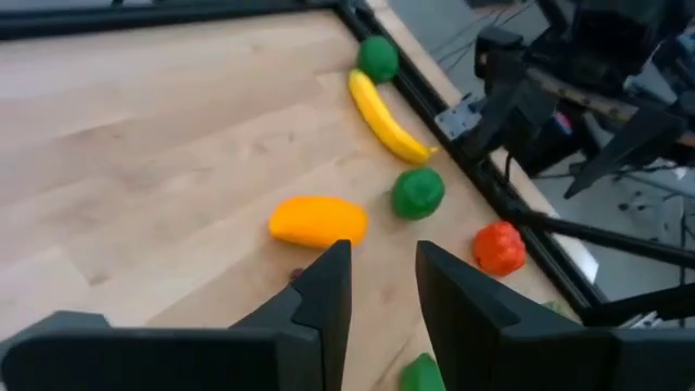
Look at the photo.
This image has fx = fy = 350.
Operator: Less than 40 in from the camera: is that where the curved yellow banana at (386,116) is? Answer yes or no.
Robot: Yes
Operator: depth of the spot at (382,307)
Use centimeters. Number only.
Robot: 41.2
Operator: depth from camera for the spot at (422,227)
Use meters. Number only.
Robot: 0.508
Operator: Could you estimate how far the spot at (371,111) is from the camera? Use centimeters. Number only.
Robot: 53.3
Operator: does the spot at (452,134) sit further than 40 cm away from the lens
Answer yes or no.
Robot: Yes
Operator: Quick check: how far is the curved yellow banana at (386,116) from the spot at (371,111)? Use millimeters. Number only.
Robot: 23
